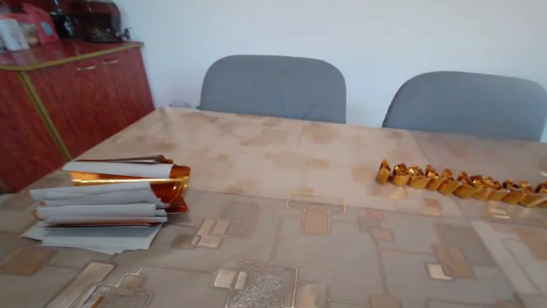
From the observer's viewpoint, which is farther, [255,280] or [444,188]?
[444,188]

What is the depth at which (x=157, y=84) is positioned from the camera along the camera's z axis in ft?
6.138

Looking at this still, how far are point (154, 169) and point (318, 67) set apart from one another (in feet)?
2.128

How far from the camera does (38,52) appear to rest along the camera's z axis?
141.1 cm

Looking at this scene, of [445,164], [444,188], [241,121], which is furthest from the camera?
[241,121]

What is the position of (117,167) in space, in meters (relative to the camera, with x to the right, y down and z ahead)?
(-0.201, 0.026, 0.395)

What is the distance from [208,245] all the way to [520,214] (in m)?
0.476

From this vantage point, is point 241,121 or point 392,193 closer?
point 392,193

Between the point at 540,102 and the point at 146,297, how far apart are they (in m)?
1.004

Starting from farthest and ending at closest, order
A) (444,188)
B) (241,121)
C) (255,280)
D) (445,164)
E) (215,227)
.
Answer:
(241,121)
(445,164)
(444,188)
(215,227)
(255,280)

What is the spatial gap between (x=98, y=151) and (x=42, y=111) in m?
0.790

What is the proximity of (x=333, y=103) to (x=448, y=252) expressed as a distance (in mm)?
624

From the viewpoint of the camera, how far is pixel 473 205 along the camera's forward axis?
462 mm

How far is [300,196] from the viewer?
459 mm

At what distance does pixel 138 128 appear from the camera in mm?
667

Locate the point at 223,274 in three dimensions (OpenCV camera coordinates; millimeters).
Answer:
(-54, 174, 312)

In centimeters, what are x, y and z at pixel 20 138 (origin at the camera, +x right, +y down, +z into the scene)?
(-101.8, -7.9, 126.4)

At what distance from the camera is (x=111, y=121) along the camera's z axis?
1549 millimetres

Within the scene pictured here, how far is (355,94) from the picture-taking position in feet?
5.476

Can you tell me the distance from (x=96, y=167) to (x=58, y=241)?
124mm

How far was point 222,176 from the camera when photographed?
19.77 inches

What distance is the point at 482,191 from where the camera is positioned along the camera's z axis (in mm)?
465

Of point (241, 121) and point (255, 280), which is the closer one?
point (255, 280)
